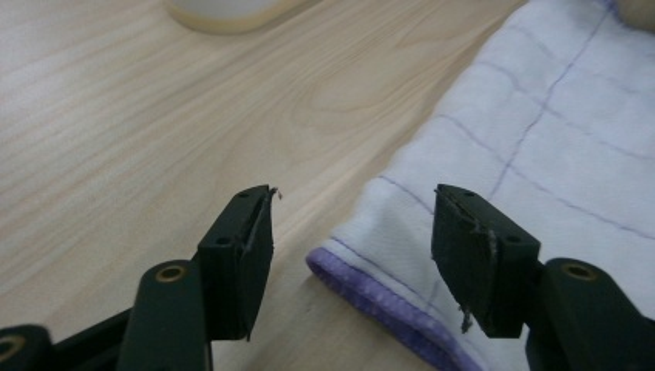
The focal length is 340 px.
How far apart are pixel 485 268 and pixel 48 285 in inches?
5.32

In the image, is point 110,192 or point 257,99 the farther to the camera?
point 257,99

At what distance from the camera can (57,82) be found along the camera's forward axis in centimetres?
15.5

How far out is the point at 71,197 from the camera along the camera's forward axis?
5.05 inches

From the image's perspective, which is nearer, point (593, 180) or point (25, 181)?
point (25, 181)

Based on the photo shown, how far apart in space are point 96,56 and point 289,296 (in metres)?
0.152

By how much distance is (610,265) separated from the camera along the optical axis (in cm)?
13.8

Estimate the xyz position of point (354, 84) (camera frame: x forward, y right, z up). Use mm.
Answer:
(174, 14, 53)

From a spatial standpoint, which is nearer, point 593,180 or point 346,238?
point 346,238

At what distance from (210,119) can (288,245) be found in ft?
0.230

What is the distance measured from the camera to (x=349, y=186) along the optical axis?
0.144 metres

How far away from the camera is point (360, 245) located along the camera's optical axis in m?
0.121

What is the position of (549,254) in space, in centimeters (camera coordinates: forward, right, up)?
(13.6, 9.1, -2.8)

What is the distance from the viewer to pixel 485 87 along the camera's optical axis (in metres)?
0.170

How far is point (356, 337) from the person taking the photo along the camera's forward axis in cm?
11.5

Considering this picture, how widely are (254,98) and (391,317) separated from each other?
0.115 metres

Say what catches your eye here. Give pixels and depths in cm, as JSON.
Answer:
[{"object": "cloth", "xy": [495, 155], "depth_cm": 15.5}]

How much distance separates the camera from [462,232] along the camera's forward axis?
81 mm
